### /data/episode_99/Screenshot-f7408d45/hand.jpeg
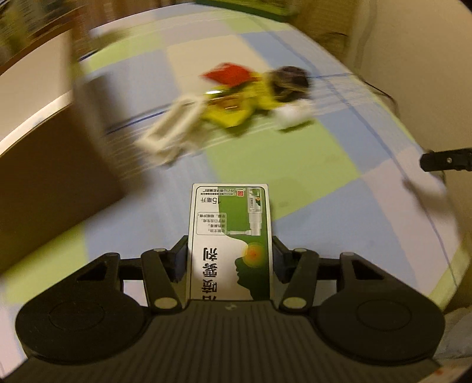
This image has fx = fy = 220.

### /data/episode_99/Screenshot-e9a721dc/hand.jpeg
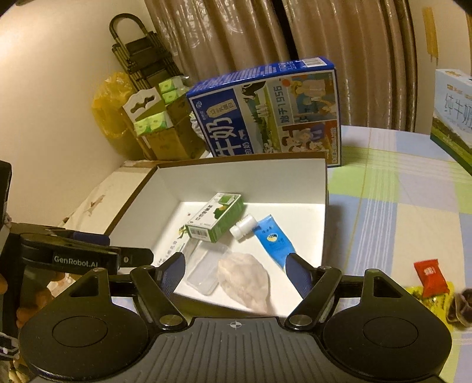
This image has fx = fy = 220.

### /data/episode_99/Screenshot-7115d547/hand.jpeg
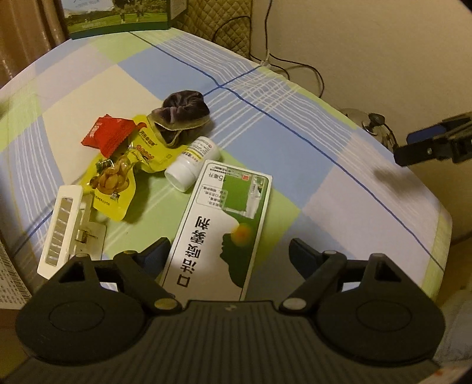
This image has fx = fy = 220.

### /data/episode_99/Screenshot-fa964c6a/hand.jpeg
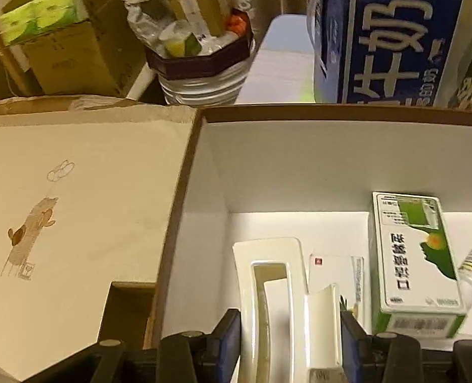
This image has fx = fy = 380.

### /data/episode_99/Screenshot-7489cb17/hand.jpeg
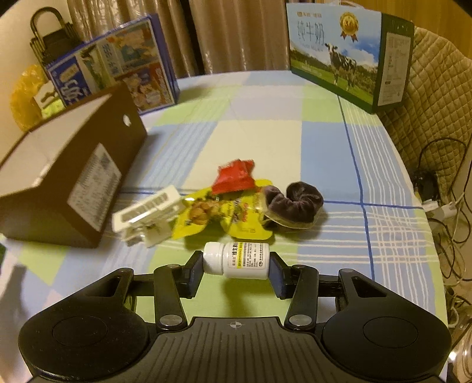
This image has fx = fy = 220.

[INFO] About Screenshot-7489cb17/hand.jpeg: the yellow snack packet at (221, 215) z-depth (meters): 0.222
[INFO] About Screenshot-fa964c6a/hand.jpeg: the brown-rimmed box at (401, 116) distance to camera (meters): 0.216
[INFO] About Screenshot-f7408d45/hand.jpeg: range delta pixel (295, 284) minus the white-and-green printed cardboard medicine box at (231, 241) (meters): -0.062
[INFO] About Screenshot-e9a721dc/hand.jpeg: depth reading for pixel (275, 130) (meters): 0.409
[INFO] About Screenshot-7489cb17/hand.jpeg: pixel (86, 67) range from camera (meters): 0.329
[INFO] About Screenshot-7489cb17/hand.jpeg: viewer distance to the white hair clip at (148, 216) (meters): 0.221
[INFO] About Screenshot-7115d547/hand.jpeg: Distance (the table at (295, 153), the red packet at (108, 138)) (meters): 0.187
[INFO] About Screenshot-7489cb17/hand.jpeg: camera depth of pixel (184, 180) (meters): 0.288
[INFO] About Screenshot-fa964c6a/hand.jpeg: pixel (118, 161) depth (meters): 0.800
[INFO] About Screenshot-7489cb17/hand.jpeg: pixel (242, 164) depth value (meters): 0.260
